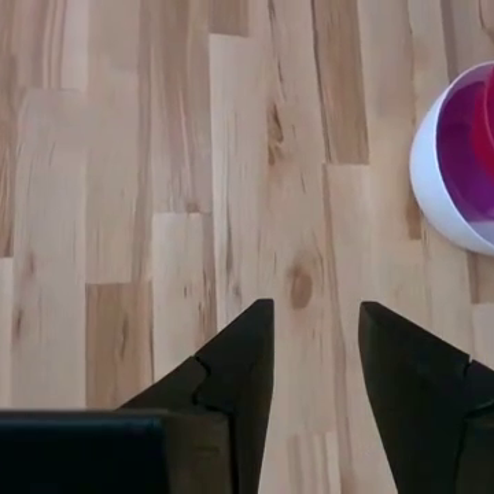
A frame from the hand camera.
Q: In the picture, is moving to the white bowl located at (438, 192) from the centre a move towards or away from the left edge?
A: away from
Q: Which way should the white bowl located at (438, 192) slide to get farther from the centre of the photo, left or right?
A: right
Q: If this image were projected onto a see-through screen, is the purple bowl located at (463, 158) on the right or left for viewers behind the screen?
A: left
